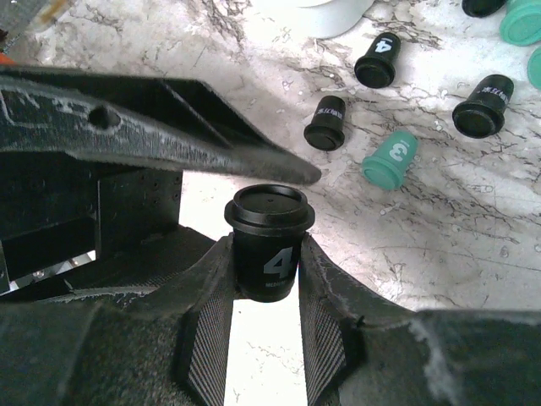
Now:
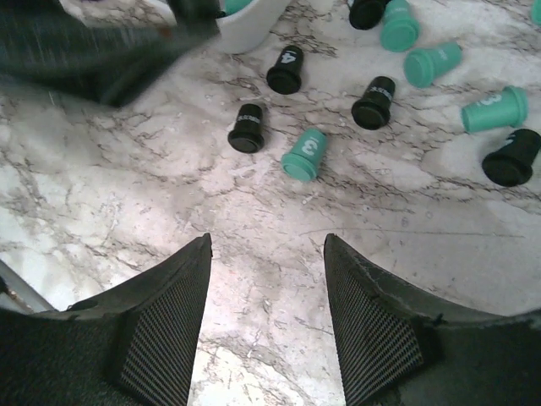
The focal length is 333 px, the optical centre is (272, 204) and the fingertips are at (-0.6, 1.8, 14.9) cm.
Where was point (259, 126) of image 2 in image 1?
[340, 121]
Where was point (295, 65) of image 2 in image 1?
[390, 55]
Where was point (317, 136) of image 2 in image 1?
[408, 140]
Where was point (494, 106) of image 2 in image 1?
out of view
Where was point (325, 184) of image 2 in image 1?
[409, 195]
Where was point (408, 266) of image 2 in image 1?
[503, 305]
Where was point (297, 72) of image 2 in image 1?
[391, 63]
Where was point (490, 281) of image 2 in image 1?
out of view
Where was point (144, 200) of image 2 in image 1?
[207, 189]
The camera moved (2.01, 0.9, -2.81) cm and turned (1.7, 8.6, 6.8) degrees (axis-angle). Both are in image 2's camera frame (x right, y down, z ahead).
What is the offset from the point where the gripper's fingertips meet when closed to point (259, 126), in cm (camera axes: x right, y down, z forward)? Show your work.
Match in image 1: (340, 121)
Lens distortion: small
Corrected for the turn = (340, 121) rotated by (-1.7, -8.6, -6.8) degrees = (280, 128)
Parallax in x = 280 − 259 = 21 px
Pixels from centre = 280 − 272 = 8 px
Depth = (focal length × move right − pixels from centre × move ahead) ÷ parallax = (333 × 2.01 − 8 × (-2.81)) ÷ 21 = (669.33 − (-22.48)) ÷ 21 = 691.81 ÷ 21 = 32.9 cm
Right of the camera = (x − centre x) × depth ÷ focal length = (259 − 272) × 32.9 ÷ 333 = -1.3 cm
Down from the camera = (y − centre y) × depth ÷ focal length = (126 − 204) × 32.9 ÷ 333 = -7.7 cm
From the fingertips = (right, down, depth) − fingertips = (-1.3, -7.7, 32.9) − (-0.6, 1.8, 14.9) = (-0.7, -9.5, 18.0) cm
Between the fingers? no
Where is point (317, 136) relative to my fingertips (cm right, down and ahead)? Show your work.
Match in image 1: (408, 140)
Lens distortion: small
Corrected for the turn = (408, 140) rotated by (-1.7, -8.6, -6.8) degrees = (345, 141)
Parallax in x = 345 − 317 = 28 px
Pixels from centre = 345 − 272 = 73 px
Depth = (focal length × move right − pixels from centre × move ahead) ÷ parallax = (333 × 2.01 − 73 × (-2.81)) ÷ 28 = (669.33 − (-205.13)) ÷ 28 = 874.46 ÷ 28 = 31.2 cm
Right of the camera = (x − centre x) × depth ÷ focal length = (317 − 272) × 31.2 ÷ 333 = 4.2 cm
Down from the camera = (y − centre y) × depth ÷ focal length = (136 − 204) × 31.2 ÷ 333 = -6.4 cm
From the fingertips = (right, down, depth) − fingertips = (4.2, -6.4, 31.2) − (-0.6, 1.8, 14.9) = (4.8, -8.2, 16.3) cm
Between the fingers? no
